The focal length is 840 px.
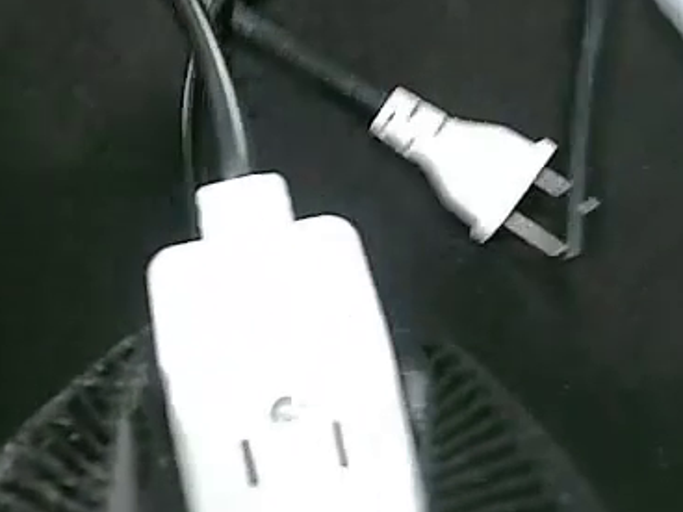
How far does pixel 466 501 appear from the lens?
9.8 cm

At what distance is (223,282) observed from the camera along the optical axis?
124 millimetres

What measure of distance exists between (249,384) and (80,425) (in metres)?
0.024

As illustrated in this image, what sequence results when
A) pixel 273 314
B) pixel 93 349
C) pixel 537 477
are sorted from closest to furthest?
pixel 537 477
pixel 273 314
pixel 93 349

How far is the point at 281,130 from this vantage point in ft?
0.661

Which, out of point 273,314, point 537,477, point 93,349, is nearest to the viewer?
point 537,477

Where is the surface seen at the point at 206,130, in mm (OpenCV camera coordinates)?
(-32, -30, 200)

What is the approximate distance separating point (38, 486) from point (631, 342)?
0.495 ft

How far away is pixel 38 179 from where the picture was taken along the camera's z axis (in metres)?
0.195

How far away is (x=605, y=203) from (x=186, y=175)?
10.1 cm

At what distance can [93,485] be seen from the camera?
3.87 inches

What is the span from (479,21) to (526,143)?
0.115 feet

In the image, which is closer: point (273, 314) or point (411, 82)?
point (273, 314)

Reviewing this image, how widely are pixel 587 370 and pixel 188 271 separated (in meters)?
0.116

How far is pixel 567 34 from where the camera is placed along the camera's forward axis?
210mm

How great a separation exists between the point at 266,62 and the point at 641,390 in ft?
0.388

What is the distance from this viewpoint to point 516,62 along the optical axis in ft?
0.683

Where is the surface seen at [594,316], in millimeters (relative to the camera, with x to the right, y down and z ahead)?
(60, 14, 205)

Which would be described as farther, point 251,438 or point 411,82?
point 411,82

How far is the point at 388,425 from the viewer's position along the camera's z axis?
0.385 ft

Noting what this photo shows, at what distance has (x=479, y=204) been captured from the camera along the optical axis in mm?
195

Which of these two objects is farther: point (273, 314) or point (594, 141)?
point (594, 141)

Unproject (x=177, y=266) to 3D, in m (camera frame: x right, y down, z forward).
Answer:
(-0.025, 0.002, 0.126)
